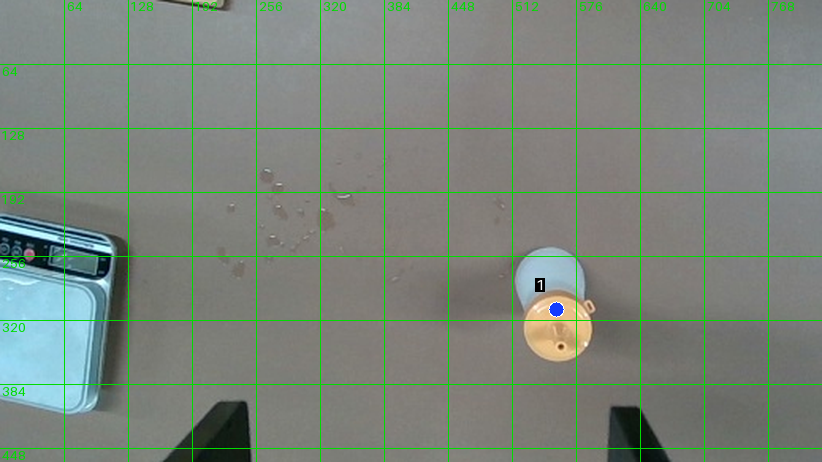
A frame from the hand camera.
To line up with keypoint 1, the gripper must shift right.
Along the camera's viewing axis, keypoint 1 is 47.3 centimeters out.
